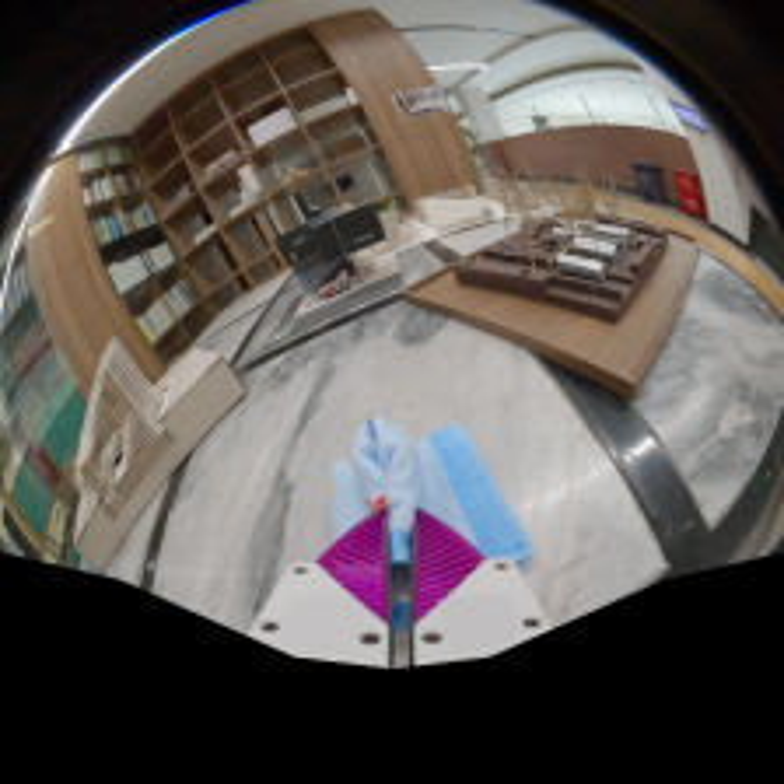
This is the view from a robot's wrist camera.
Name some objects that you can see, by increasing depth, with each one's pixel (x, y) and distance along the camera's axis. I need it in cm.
- wooden board: [621, 355], 24.6 cm
- brown architectural model: [600, 271], 30.9 cm
- black monitor: [316, 250], 75.9 cm
- white architectural model: [460, 208], 91.6 cm

